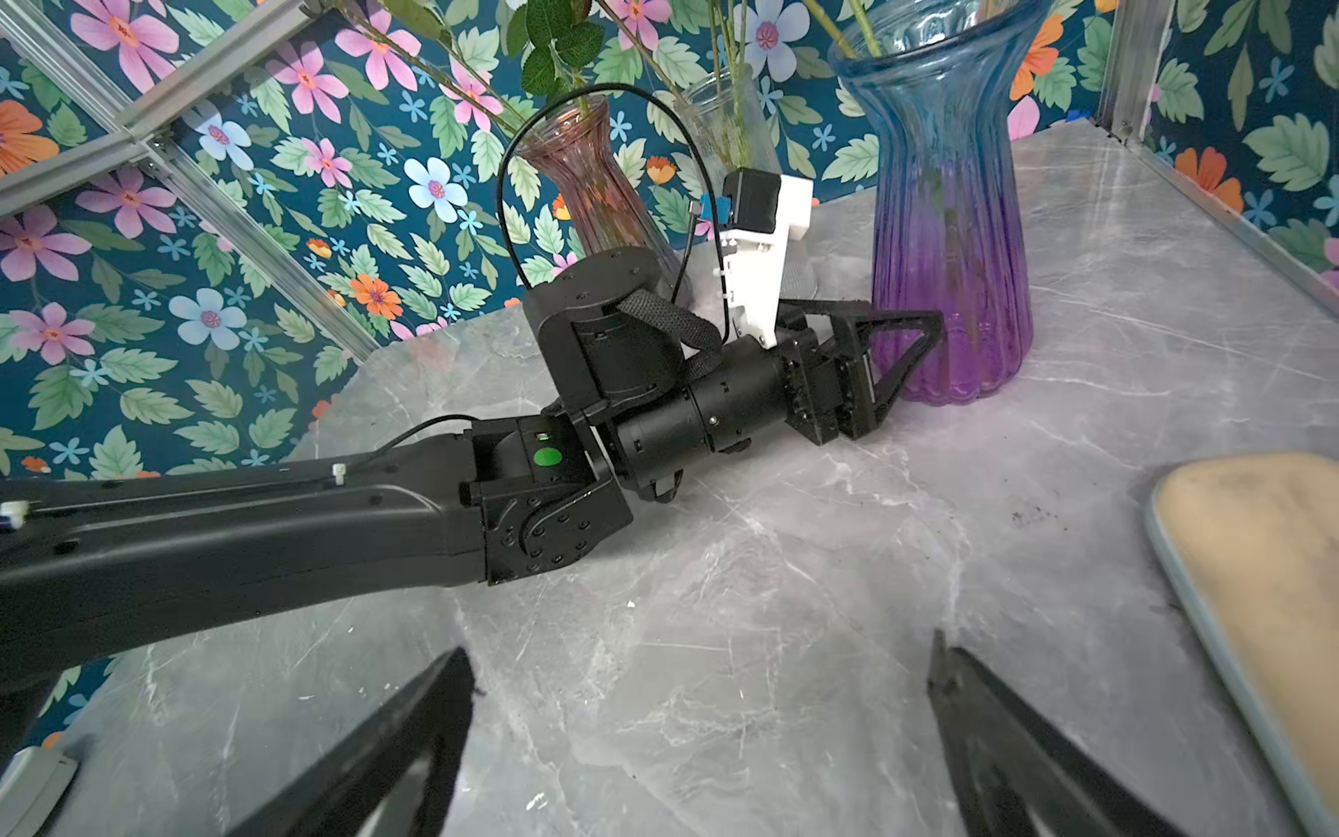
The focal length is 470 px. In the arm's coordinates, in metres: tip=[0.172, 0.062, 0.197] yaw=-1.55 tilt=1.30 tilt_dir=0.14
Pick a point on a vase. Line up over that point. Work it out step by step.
Vase: at (932, 91)
Spot straight below the gripper: (855, 813)
Gap right in the image ~ 0.119 m
Gap up in the image ~ 0.215 m
Image right, in the arm's axes = (cos(yaw), sin(yaw)) = (cos(-1.55), sin(-1.55)) = (0.021, -1.000)
Image up, in the arm's axes = (-sin(yaw), cos(yaw)) = (1.000, 0.021)
Move = gap right * image right + gap up * image up = 0.119 * (0.021, -1.000) + 0.215 * (1.000, 0.021) = (0.217, -0.114) m
Goal = tip + move = (0.172, 0.062) + (0.217, -0.114) = (0.389, -0.052) m
Distance to move = sqrt(0.217**2 + (-0.114)**2) = 0.245 m
Lined up already (within 0.02 m)? 0.245 >= 0.02, so no
